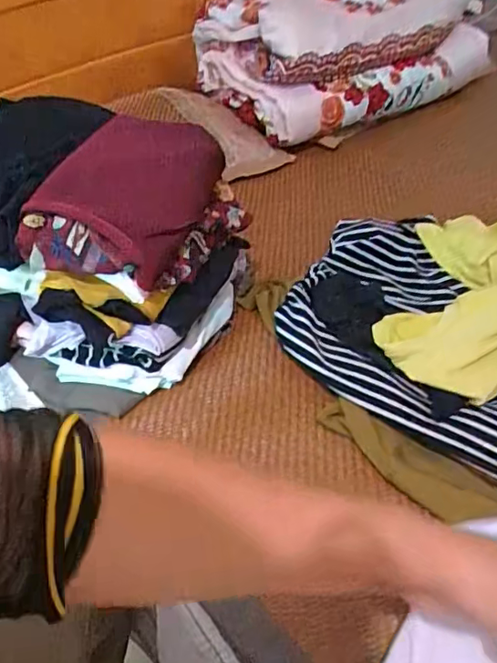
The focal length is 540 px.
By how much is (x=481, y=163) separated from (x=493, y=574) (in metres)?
1.252

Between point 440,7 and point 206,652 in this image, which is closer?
point 206,652

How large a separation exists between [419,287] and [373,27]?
0.634 m

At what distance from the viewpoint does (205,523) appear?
0.263m

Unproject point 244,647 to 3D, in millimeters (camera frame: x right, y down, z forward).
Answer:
(-3, 295, 489)

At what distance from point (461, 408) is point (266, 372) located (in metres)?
0.240

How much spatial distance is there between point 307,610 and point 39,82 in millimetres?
1147

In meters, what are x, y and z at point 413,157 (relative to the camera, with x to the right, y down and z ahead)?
(0.366, -0.387, 1.246)

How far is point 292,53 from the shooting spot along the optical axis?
109.0cm

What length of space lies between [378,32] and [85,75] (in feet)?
2.153

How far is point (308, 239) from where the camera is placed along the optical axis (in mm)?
1067

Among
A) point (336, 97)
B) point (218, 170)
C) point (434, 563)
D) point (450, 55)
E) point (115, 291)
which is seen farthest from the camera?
point (450, 55)

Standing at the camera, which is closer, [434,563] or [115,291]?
[434,563]

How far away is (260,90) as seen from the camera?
107.4 centimetres

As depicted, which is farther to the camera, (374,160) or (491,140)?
(491,140)

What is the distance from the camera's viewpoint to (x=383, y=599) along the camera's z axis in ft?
1.661

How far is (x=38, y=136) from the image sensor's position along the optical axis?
839 millimetres

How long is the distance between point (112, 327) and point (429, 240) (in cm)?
54.3

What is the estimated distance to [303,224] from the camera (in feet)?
3.530

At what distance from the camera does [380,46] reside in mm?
1107

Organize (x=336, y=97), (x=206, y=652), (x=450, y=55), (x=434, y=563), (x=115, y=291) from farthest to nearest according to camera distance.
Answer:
(x=450, y=55) → (x=336, y=97) → (x=115, y=291) → (x=206, y=652) → (x=434, y=563)

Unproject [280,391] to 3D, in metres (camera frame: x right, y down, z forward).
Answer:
(0.041, 0.079, 0.706)

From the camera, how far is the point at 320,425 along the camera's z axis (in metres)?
0.653
